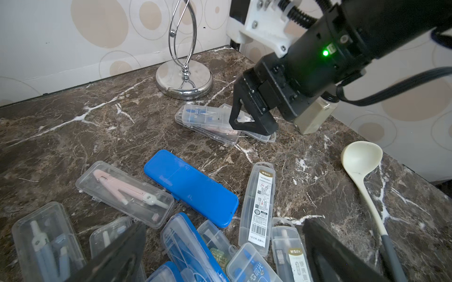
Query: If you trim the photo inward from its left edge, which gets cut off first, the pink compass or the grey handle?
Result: the pink compass
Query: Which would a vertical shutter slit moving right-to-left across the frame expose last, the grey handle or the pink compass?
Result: the pink compass
